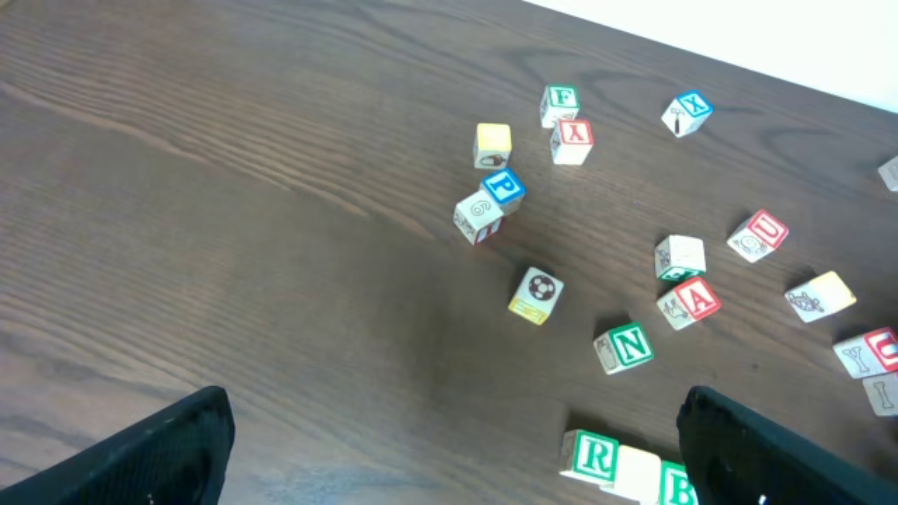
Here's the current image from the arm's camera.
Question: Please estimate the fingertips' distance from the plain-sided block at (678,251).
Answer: 347 mm.

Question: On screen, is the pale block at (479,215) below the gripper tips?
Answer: No.

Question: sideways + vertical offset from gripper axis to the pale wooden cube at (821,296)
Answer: 309 mm right / 127 mm down.

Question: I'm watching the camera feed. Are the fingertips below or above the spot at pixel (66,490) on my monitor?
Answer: Above.

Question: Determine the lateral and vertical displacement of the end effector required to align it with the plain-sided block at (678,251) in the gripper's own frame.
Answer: 190 mm right / 95 mm down.

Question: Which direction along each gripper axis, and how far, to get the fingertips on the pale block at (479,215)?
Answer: 22 mm right / 67 mm down / 285 mm forward.

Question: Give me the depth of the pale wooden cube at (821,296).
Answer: 378 mm.

